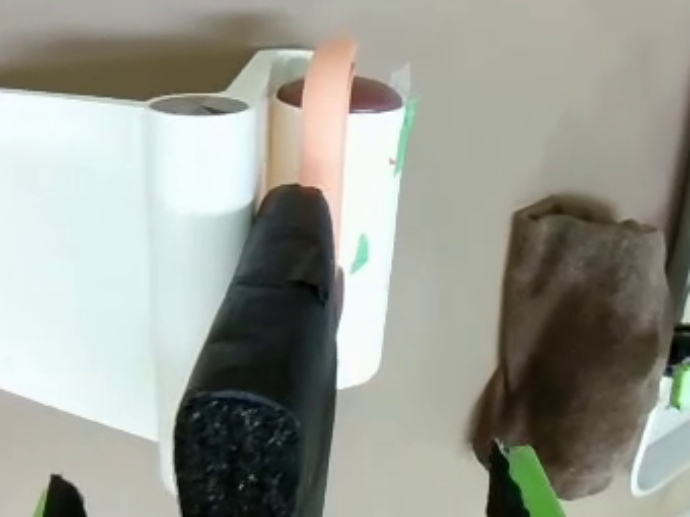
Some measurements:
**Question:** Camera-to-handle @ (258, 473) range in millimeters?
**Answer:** 104 millimeters

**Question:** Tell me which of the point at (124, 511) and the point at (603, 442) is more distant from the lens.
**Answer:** the point at (603, 442)

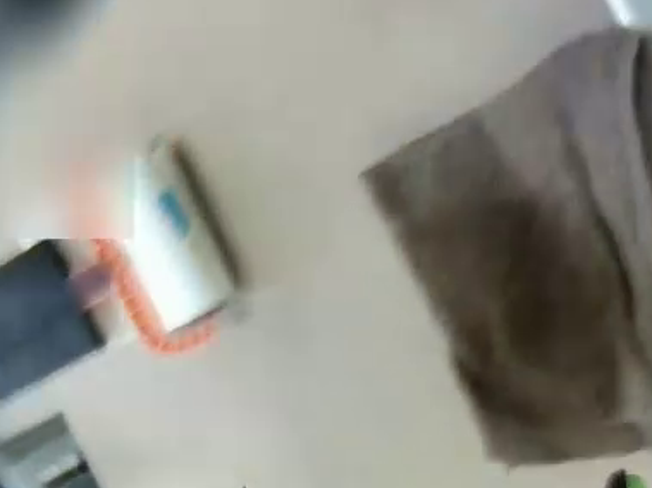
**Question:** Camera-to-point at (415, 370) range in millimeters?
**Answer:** 318 millimeters

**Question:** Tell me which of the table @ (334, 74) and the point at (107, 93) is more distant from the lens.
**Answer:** the point at (107, 93)

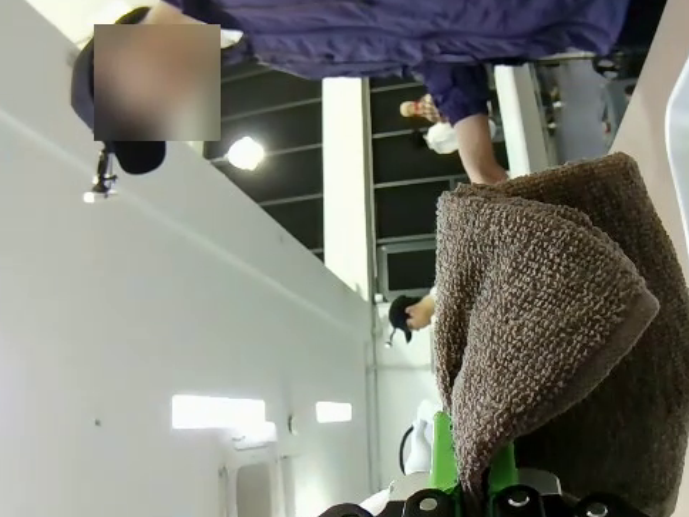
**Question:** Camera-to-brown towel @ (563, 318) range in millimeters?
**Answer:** 96 millimeters

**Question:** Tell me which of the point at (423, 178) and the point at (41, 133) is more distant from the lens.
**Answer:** the point at (423, 178)

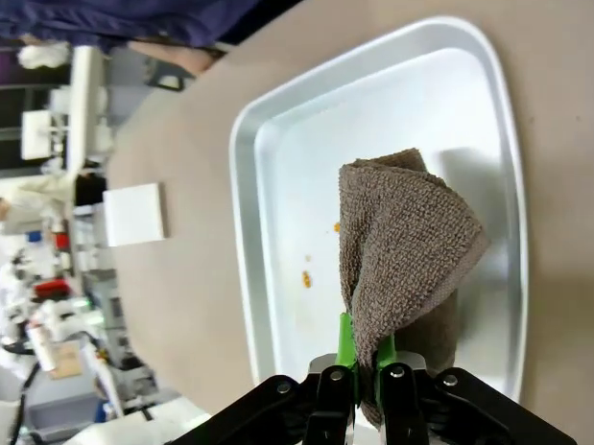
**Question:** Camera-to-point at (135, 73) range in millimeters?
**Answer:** 3051 millimeters

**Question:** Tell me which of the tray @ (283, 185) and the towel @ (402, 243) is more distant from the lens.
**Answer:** the tray

